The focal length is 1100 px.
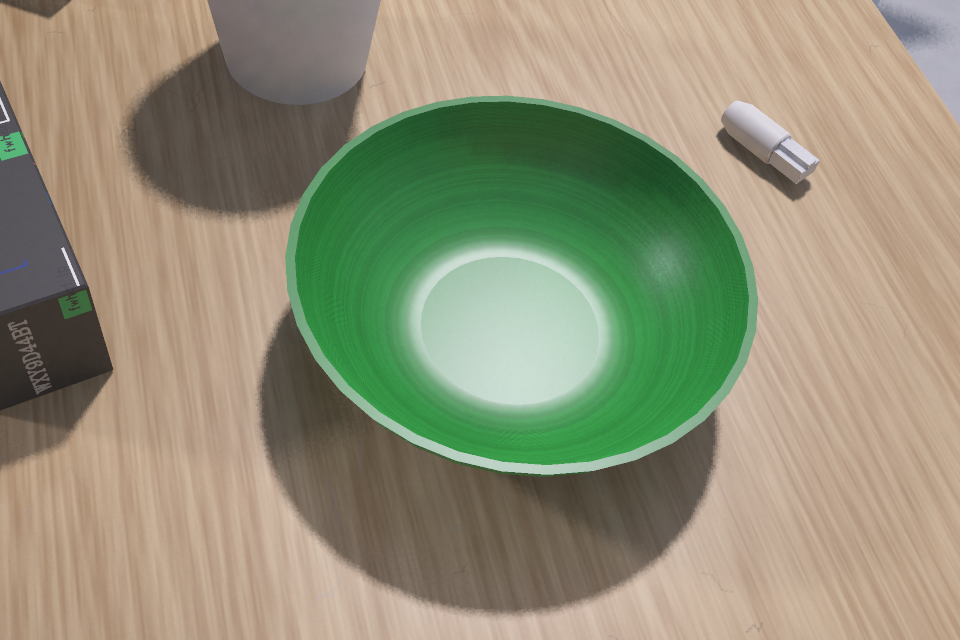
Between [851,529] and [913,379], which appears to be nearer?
[851,529]

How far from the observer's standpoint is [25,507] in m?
0.330

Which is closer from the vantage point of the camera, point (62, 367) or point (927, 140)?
point (62, 367)

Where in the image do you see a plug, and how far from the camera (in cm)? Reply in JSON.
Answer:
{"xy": [768, 141], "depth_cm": 43.8}

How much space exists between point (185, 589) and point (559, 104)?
20.8cm

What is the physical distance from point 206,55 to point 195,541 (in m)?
0.213

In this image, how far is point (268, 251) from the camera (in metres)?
0.396

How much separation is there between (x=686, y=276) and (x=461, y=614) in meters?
0.140

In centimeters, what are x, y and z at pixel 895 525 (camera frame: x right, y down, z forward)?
(13.5, 6.7, 35.9)

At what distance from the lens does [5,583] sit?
31.6 centimetres

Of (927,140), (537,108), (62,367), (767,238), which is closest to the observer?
(62,367)

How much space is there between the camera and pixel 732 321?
35.7 centimetres

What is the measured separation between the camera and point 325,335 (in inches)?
13.53

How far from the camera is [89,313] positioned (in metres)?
0.332

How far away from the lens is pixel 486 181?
0.404m

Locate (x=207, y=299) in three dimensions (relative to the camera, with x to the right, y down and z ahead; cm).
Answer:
(-9.4, -0.7, 38.1)

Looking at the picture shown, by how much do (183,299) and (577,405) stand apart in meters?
0.140

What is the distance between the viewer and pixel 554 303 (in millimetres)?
391
